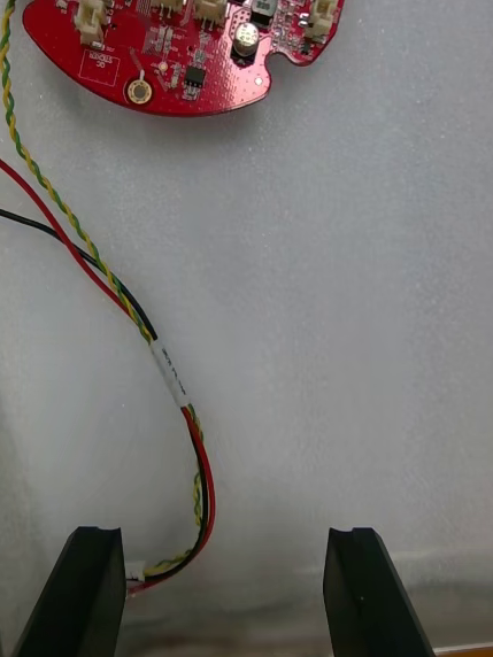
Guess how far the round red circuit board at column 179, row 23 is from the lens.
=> About 11.3 cm
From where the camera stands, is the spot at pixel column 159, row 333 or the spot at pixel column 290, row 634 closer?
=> The spot at pixel column 159, row 333
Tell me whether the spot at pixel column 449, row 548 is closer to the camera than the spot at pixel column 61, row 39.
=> No
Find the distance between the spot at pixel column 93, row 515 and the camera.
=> About 16.1 cm
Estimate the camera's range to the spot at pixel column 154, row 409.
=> About 15.3 cm
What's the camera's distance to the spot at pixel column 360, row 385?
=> About 15.5 cm
